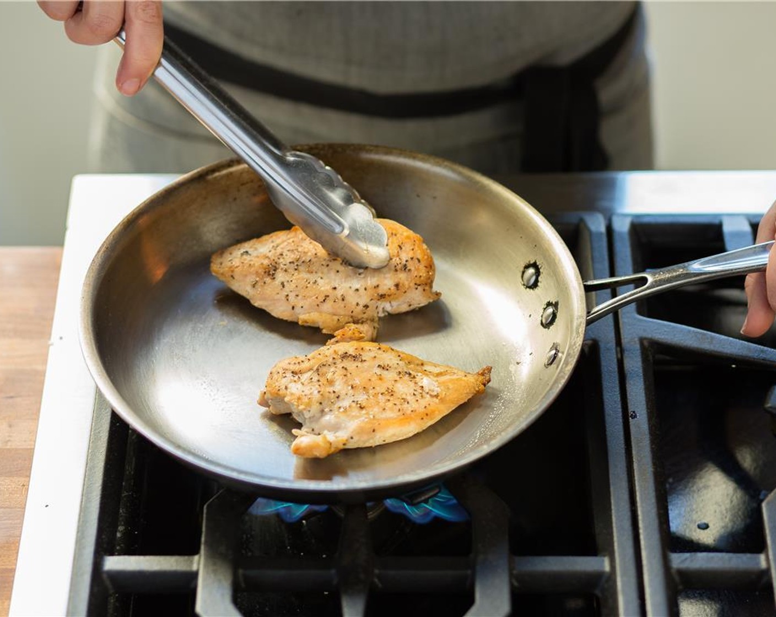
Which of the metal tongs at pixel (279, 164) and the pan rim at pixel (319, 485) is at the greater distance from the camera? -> metal tongs
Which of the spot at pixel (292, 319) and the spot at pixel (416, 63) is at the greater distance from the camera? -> spot at pixel (416, 63)
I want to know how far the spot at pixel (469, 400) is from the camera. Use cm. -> 81.0
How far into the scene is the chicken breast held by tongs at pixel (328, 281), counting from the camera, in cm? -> 86.5
